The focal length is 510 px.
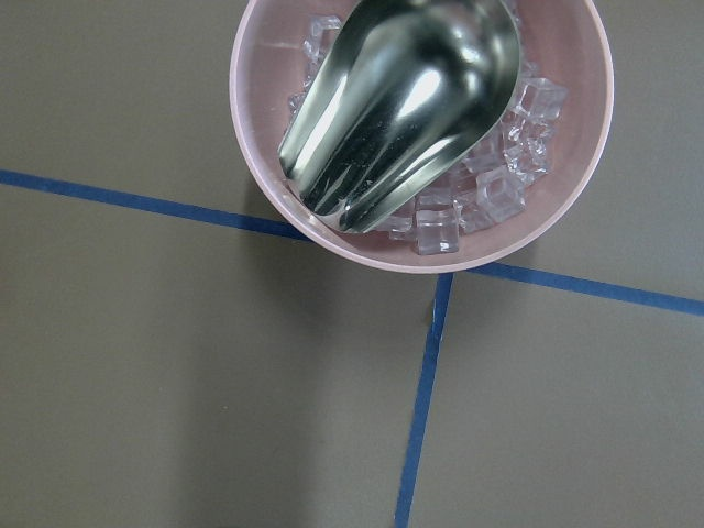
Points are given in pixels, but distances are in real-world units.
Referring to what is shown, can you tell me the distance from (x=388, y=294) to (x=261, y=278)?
0.296 feet

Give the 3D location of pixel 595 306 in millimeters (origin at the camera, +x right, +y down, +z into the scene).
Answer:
(169, 31, 354)

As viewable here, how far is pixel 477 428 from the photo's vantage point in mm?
350

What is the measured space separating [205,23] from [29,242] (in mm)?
200

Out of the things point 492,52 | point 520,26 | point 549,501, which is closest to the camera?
point 492,52

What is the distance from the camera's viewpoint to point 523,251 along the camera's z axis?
0.357 meters

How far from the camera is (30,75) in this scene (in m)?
0.365

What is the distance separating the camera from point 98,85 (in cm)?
36.5

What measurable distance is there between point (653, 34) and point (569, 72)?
4.77 inches

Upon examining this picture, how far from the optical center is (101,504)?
0.349 m

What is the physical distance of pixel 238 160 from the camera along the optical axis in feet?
1.185

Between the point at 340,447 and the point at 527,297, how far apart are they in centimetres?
16.6

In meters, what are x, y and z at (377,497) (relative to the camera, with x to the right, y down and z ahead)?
(0.017, 0.161, 0.348)

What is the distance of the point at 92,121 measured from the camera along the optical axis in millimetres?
363

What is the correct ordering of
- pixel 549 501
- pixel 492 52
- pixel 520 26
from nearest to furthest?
pixel 492 52 → pixel 520 26 → pixel 549 501

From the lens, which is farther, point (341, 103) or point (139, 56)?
point (139, 56)

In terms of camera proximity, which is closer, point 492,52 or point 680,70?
point 492,52

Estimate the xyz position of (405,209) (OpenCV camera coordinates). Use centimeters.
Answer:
(3.1, -3.2, 30.7)

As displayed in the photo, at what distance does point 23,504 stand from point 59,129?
10.39 inches

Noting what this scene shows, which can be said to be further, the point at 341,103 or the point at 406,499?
the point at 406,499

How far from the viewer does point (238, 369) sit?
0.354 metres

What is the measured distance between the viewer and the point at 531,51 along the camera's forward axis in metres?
0.318

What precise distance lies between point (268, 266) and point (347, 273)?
2.17 inches
